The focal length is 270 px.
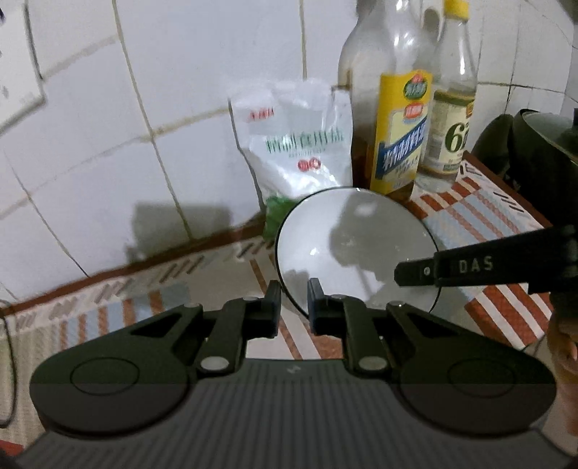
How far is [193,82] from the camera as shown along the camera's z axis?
19.3cm

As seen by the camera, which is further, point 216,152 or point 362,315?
point 216,152

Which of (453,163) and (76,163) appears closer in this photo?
(76,163)

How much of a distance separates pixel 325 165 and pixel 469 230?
0.19 m

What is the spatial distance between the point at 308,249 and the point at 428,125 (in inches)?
8.25

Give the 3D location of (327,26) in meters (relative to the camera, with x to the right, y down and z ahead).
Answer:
(0.034, -0.184, 0.200)

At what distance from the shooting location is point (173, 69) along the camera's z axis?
0.585 feet

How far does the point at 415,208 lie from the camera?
0.30m

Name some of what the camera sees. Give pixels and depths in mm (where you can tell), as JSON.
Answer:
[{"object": "striped mat", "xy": [152, 307], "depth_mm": 230}, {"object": "yellow-labelled cooking wine bottle", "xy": [394, 137], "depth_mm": 232}, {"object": "dark pot", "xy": [535, 144]}, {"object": "clear vinegar bottle", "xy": [452, 119]}, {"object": "white bowl", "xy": [354, 245], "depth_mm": 228}, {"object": "white salt bag", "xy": [300, 144], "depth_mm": 246}]

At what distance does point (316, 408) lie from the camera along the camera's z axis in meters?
0.04

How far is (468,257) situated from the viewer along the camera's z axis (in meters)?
0.10

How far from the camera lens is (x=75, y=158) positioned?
7.12 inches

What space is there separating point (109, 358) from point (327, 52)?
0.27m

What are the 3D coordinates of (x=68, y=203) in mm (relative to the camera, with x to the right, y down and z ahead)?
(-224, -20, 201)

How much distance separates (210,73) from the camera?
195 mm

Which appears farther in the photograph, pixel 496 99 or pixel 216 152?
pixel 496 99

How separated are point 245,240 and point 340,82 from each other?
7.69 inches

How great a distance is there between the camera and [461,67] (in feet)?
0.72
